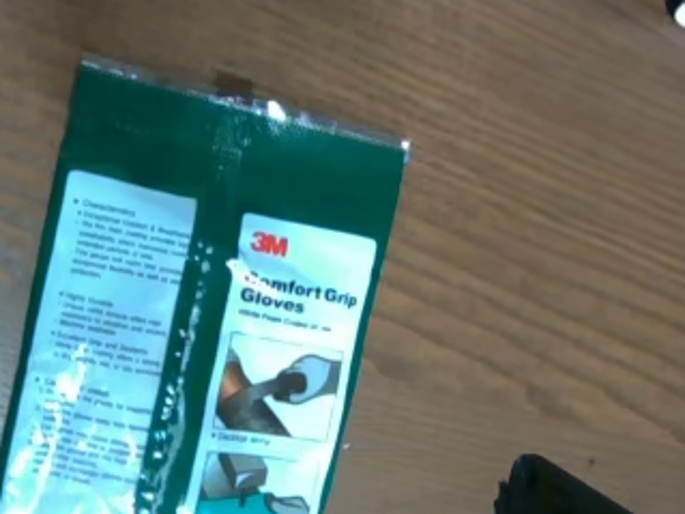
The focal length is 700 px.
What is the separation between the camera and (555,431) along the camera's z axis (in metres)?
0.36

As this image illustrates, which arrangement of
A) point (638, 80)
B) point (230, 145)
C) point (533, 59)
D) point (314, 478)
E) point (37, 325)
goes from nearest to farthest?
point (37, 325) < point (230, 145) < point (314, 478) < point (533, 59) < point (638, 80)

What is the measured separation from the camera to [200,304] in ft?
0.88

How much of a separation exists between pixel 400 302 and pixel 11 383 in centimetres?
16.9

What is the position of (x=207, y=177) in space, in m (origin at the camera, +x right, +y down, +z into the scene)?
(-0.054, -0.031, 0.270)

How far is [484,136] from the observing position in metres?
0.33

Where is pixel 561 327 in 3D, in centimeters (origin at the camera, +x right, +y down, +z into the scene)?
(10.2, 3.4, 35.7)

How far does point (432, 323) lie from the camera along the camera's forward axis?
0.33 metres

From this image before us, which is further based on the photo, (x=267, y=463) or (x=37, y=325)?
(x=267, y=463)

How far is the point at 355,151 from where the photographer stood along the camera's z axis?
0.30m

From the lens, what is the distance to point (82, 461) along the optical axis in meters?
0.26

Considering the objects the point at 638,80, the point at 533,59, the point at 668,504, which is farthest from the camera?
the point at 668,504

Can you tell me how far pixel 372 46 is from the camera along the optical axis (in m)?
0.30

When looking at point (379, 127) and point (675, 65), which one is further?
point (675, 65)

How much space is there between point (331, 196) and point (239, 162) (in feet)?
0.14

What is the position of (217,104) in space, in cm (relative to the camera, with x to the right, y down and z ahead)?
(-5.0, -6.1, 27.2)

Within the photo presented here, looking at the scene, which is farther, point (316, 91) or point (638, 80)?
point (638, 80)

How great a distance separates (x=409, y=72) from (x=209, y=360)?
152mm

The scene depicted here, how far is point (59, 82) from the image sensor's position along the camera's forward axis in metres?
0.25

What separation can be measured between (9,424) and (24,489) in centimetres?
2.5

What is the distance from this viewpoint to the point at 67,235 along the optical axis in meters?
0.25

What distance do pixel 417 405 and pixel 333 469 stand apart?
0.05 meters

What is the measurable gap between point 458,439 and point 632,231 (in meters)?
0.13
